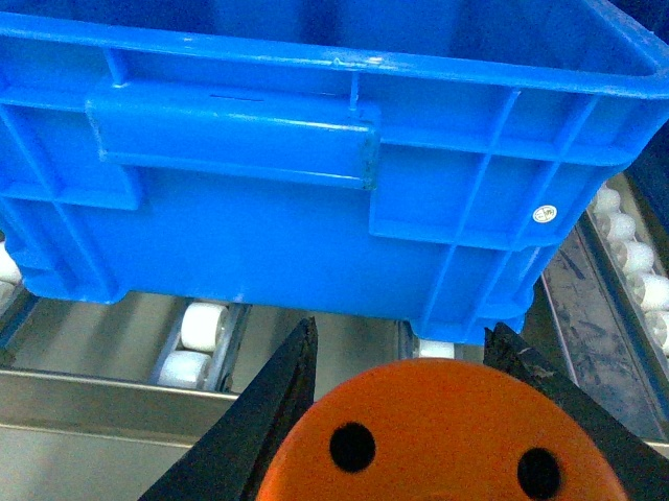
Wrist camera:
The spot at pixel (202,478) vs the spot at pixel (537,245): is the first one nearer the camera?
yes
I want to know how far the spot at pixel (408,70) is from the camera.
12.7 centimetres
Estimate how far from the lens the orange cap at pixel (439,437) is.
5.9 centimetres
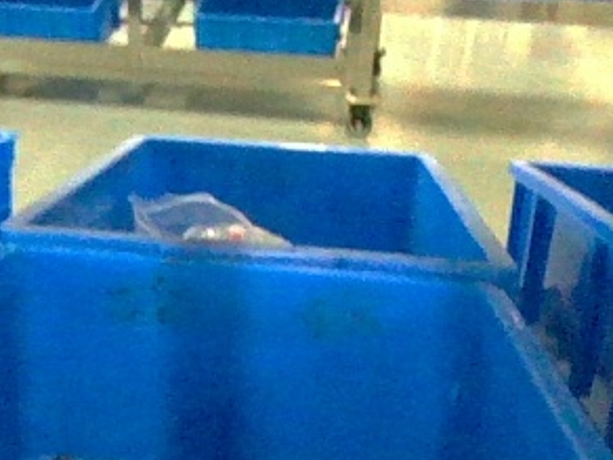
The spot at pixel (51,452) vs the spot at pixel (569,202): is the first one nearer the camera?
yes
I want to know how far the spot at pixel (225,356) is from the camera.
56.1 centimetres
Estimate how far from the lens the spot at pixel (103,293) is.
55.0 centimetres
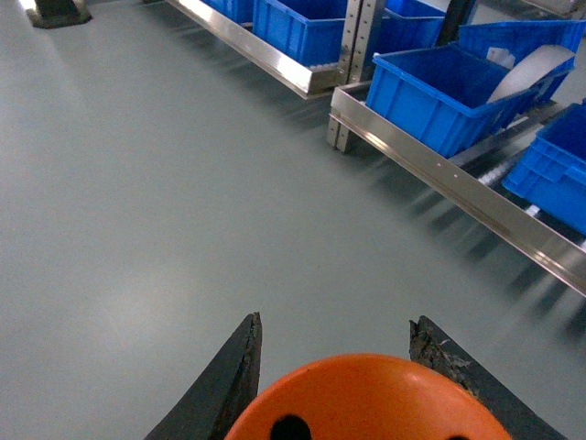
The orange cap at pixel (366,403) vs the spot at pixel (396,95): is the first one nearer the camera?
yes
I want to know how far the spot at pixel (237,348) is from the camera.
9.3 centimetres
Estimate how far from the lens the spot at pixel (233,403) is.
6.5 centimetres
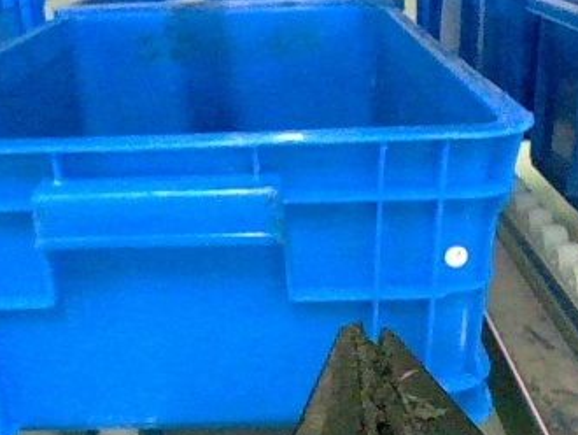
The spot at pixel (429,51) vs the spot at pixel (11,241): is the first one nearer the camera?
no
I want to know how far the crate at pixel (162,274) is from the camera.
31.1 centimetres
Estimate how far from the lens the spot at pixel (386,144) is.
28.7 centimetres
